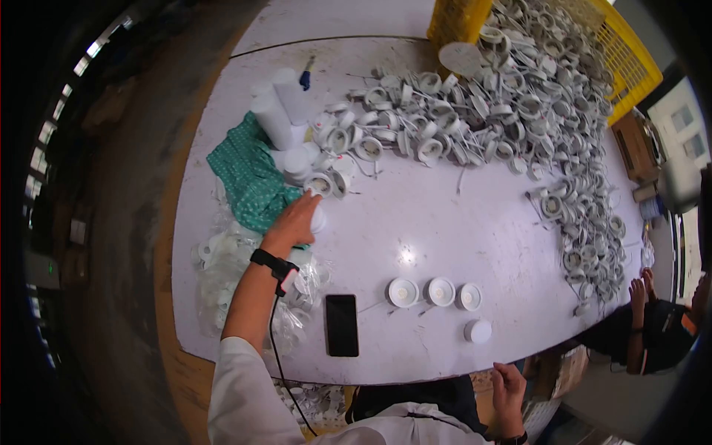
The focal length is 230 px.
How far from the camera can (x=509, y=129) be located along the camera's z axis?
56.7 cm

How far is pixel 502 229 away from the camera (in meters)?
0.575

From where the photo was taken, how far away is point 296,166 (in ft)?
1.640

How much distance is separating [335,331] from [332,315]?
0.140 feet

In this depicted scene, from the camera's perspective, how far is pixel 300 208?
44.1 cm

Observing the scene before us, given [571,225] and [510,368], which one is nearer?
[510,368]

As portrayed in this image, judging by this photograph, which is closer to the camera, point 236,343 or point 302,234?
point 236,343

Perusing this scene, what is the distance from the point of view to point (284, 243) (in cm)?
38.6

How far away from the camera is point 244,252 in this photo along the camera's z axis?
19.22 inches

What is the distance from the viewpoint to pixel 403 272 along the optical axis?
546mm

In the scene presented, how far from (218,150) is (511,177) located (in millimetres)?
943

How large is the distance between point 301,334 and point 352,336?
0.409ft

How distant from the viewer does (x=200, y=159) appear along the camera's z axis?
1.975ft

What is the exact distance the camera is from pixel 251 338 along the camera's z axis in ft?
0.915

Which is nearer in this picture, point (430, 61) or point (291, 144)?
point (291, 144)

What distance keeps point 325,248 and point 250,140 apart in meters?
0.421

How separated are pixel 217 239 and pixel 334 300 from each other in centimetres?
33.9

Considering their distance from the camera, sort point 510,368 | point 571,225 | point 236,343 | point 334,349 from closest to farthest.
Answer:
point 236,343
point 510,368
point 334,349
point 571,225

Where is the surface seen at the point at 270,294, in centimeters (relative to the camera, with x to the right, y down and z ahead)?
(-16.4, 12.0, 34.1)

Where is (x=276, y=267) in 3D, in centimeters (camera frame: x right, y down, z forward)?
(-15.4, 7.5, 35.6)

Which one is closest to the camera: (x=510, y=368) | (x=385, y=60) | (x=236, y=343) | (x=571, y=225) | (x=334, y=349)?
(x=236, y=343)

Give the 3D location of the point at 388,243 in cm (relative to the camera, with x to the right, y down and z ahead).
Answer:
(4.7, 5.2, 56.2)

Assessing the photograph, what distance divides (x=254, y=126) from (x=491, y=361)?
3.346 ft
